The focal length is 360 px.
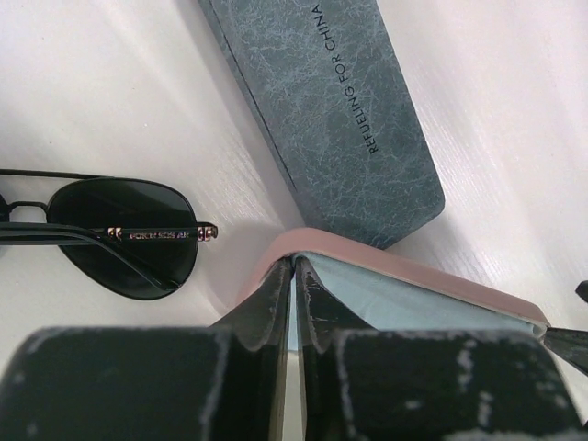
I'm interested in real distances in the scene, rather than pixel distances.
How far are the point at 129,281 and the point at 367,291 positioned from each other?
0.108 m

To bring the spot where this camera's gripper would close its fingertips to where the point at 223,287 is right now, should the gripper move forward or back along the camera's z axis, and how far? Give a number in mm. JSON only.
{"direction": "forward", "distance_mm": 33}

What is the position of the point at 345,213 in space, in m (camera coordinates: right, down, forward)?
(0.023, -0.003, 0.164)

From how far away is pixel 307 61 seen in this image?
153 mm

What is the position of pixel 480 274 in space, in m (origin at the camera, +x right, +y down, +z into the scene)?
(0.124, 0.037, 0.238)

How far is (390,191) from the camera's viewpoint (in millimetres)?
170

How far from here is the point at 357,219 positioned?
0.545 ft

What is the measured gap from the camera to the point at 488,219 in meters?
0.237

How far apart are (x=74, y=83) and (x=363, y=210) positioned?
0.455 feet

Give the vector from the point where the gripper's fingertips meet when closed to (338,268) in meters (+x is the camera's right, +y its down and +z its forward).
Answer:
(0.021, 0.004, 0.006)

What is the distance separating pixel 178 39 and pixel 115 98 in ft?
0.132

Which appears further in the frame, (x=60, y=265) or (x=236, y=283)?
(x=236, y=283)

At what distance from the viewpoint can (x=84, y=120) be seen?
0.512ft

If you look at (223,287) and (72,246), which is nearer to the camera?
(72,246)

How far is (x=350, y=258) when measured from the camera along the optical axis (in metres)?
0.148

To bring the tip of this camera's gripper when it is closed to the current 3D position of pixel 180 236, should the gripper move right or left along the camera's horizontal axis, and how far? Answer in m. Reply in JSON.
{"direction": "left", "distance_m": 0.050}

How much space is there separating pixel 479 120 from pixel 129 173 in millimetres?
208

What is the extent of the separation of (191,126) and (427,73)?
14.1 cm

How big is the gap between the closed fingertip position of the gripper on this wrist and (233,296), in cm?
5.1

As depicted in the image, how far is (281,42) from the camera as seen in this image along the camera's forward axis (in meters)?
0.150

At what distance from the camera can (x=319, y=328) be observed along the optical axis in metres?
0.077

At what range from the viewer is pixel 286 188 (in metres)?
0.188

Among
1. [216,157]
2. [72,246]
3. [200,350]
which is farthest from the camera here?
[216,157]

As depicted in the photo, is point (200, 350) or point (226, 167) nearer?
point (200, 350)

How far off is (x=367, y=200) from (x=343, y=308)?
0.275 feet

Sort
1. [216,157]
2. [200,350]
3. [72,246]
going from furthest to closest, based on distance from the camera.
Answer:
[216,157], [72,246], [200,350]

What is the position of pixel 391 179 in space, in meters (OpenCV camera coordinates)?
(0.046, -0.019, 0.170)
